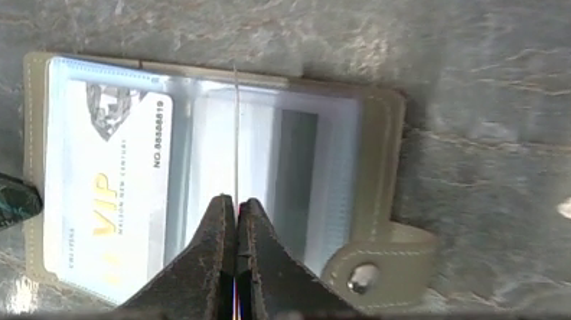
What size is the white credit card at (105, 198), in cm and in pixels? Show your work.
True size: about 8.8 cm
Edges: (101, 295), (111, 85)
Size in pixels = sqrt((111 - 101)^2 + (295 - 85)^2) = 210 px
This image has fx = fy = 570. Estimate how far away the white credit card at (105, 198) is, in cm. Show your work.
Distance = focal length * true size / size in pixels = 570 * 8.8 / 210 = 23.9 cm
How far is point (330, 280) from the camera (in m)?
0.184
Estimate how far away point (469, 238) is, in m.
0.170
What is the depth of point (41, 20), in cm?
25.1
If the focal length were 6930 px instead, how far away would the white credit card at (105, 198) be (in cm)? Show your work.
Distance = focal length * true size / size in pixels = 6930 * 8.8 / 210 = 290.4 cm
